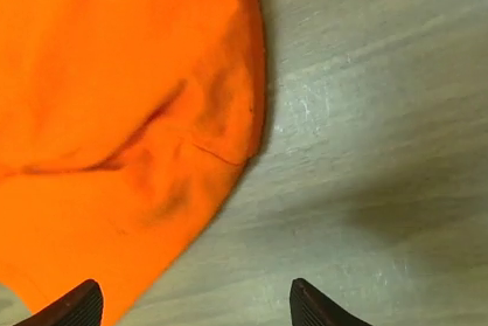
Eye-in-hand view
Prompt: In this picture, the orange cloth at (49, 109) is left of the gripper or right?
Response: Left.

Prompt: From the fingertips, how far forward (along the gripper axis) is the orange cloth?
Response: Approx. 96 millimetres.

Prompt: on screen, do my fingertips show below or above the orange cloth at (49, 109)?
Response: Below.

